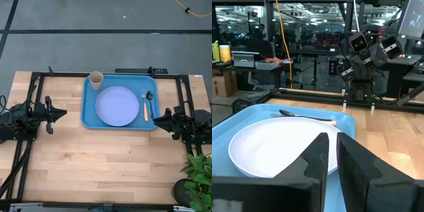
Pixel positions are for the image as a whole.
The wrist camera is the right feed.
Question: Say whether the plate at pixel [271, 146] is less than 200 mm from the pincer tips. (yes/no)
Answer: No.

